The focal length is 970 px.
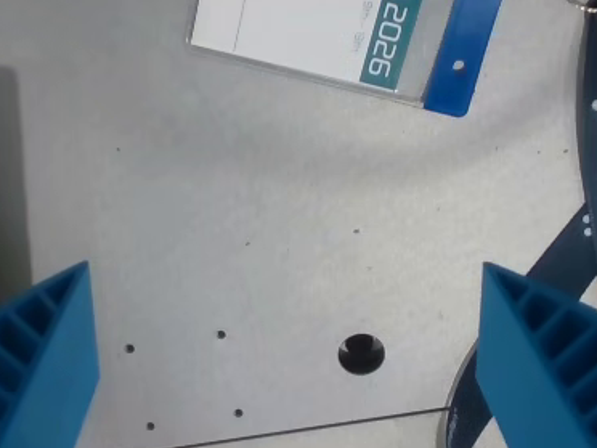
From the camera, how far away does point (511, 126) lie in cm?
34.2

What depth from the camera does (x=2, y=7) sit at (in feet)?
1.064

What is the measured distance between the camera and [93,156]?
0.344 meters

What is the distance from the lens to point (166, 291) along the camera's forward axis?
364mm

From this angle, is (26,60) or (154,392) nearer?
(26,60)

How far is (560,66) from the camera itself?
1.095ft

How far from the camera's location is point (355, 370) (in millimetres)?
378

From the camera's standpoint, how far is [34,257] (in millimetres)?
358

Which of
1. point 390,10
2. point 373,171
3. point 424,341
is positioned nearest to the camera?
point 390,10

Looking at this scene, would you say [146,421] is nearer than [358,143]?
No

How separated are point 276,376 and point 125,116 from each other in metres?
0.117

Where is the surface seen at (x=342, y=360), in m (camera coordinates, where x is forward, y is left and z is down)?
(0.376, -0.017, 0.053)

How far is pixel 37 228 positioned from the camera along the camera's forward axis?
35.4 cm

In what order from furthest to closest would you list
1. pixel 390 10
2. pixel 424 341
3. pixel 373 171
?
pixel 424 341 > pixel 373 171 > pixel 390 10

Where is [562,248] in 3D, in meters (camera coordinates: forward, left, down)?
(0.359, -0.097, 0.009)

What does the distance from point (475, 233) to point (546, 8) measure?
82mm

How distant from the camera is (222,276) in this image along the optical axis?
36.2 centimetres

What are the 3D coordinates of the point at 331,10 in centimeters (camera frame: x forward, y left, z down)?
(32.5, -1.1, -7.0)

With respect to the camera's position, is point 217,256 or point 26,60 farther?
point 217,256

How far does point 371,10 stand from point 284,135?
5.1cm

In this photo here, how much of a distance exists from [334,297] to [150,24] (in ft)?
0.393

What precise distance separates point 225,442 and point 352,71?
0.521ft
